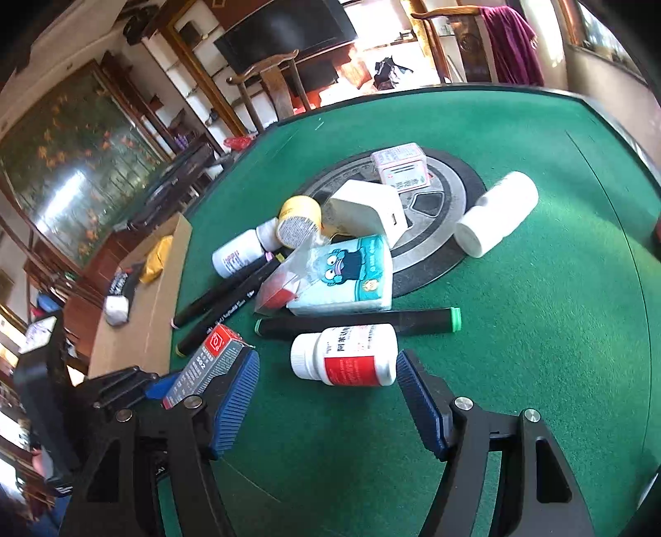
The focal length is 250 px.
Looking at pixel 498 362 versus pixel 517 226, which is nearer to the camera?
pixel 498 362

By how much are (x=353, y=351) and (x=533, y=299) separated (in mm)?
120

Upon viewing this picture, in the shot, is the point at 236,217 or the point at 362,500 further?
the point at 236,217

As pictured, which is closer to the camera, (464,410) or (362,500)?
(464,410)

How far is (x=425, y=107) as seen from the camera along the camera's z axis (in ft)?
1.122

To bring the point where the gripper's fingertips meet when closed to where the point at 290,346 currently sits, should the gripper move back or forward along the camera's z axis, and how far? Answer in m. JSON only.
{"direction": "forward", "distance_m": 0.054}

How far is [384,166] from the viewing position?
203 millimetres

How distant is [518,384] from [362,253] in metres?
0.133

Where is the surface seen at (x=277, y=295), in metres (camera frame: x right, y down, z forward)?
(-0.035, 0.008, 0.184)

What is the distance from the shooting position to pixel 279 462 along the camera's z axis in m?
0.133

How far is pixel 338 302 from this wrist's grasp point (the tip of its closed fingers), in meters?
0.046

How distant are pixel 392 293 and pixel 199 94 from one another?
10.575 ft

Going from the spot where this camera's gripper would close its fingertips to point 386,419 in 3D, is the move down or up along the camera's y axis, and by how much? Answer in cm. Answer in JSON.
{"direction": "down", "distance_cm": 3.9}

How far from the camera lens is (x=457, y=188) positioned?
0.200 meters

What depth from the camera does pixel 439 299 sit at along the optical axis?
15.4cm

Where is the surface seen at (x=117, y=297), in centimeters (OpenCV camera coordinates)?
(-34.9, 2.1, 31.8)

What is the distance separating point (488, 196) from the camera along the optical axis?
0.141 meters

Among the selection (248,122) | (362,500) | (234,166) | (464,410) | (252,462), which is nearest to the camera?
(464,410)

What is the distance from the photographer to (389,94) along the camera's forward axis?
437mm

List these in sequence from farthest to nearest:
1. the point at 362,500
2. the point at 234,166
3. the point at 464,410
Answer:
the point at 234,166 → the point at 362,500 → the point at 464,410

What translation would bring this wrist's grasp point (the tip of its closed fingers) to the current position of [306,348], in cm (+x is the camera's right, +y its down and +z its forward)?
(-1.2, -0.1, 1.0)

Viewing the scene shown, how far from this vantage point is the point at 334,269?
18.2 cm

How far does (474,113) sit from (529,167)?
173mm

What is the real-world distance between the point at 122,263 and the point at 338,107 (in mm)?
615

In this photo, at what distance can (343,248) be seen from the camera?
0.187 m

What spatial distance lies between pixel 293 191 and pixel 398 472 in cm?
32.4

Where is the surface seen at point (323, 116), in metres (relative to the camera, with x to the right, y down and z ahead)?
(-0.007, -0.400, 0.508)
